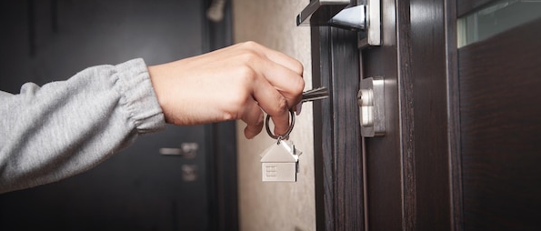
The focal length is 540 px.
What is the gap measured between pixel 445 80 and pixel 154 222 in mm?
2439

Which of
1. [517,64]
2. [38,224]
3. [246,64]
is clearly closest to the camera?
[517,64]

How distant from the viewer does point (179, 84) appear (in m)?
0.58

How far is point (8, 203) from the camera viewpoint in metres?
2.68

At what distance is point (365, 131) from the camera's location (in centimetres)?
73

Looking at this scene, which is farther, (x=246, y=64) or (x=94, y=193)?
(x=94, y=193)

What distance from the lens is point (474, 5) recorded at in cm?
49

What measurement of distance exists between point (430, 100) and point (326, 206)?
27 centimetres

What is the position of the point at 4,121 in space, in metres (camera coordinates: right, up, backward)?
(-0.28, -0.01, -0.56)

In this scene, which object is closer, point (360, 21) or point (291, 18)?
point (360, 21)

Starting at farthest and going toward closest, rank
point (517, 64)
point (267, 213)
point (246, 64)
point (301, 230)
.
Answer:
point (267, 213)
point (301, 230)
point (246, 64)
point (517, 64)

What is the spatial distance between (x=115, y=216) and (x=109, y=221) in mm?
35

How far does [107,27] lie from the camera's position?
8.96 ft

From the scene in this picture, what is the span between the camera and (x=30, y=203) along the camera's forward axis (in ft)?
8.78

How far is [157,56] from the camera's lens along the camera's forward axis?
2.72m

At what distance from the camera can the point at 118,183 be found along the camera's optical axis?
8.92 feet

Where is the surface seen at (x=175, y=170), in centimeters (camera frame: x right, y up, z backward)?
(-49, -28, -277)

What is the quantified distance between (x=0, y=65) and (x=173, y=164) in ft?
3.25

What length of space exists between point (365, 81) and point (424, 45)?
0.15m

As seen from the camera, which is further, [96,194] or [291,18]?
[96,194]

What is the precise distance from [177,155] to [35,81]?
790 mm

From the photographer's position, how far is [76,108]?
573mm

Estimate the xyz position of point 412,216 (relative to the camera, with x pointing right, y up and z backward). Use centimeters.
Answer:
(17, -12, -64)
